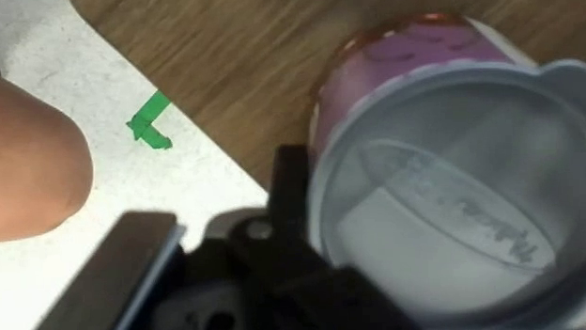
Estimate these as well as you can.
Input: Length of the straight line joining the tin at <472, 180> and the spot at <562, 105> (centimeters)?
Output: Around 2.4 centimeters, point to point.
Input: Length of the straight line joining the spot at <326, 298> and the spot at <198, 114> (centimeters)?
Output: Around 11.1 centimeters, point to point.
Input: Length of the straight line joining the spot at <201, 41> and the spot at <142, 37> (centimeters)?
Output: Around 1.6 centimeters, point to point.
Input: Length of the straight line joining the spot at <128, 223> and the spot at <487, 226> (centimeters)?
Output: Around 7.3 centimeters, point to point.
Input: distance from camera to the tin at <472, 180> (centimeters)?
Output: It's about 14.3 centimeters away.
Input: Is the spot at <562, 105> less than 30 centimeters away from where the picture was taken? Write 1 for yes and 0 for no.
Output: 1
